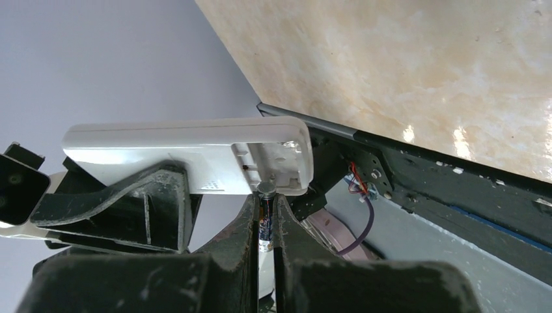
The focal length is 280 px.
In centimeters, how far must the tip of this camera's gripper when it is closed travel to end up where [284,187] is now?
1.5

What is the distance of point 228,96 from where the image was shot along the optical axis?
2.139 ft

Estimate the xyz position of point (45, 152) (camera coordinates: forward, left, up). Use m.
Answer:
(0.536, 0.445, 0.012)

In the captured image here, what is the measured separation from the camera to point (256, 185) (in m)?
0.161

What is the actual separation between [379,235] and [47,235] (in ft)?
1.770

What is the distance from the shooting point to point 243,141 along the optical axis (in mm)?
128

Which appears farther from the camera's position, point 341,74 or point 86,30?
point 86,30

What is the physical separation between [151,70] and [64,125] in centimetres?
19.6

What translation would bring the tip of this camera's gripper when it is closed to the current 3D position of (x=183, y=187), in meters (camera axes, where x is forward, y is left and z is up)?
(0.004, 0.047, 0.005)

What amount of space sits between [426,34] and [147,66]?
537 millimetres

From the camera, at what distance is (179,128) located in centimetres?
13.6

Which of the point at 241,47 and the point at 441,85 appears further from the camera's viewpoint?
the point at 241,47

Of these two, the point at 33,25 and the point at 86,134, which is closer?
the point at 86,134

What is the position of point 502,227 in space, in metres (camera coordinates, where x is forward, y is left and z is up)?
(0.251, -0.205, -0.063)

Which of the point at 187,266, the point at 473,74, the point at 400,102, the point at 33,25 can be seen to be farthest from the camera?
the point at 33,25

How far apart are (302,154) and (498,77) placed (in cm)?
13.2

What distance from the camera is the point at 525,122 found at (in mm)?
171

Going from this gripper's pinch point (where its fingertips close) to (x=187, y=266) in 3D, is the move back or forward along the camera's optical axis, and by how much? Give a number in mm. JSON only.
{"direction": "back", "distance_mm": 116}

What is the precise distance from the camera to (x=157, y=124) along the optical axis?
14.2 cm

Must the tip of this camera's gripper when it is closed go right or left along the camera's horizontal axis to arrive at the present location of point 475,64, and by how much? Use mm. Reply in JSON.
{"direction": "right", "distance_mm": 127}

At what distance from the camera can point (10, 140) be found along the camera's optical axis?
510mm

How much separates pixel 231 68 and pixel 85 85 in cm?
29.1

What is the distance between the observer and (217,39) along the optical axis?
60.5 cm

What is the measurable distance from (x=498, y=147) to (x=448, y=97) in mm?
50

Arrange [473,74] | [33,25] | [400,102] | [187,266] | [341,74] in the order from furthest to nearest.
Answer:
[33,25], [341,74], [400,102], [473,74], [187,266]

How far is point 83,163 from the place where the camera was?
6.18 inches

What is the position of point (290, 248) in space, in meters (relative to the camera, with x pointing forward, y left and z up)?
(0.077, -0.004, -0.025)
